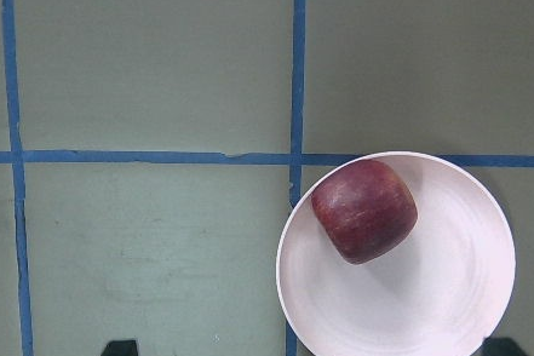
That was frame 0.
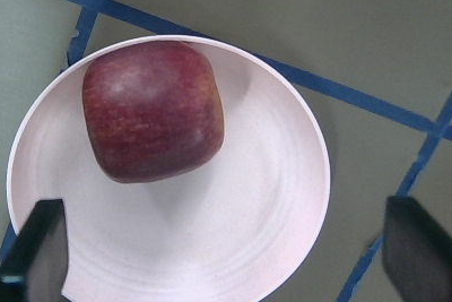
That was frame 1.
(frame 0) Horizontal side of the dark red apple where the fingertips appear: left
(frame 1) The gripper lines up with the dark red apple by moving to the left.
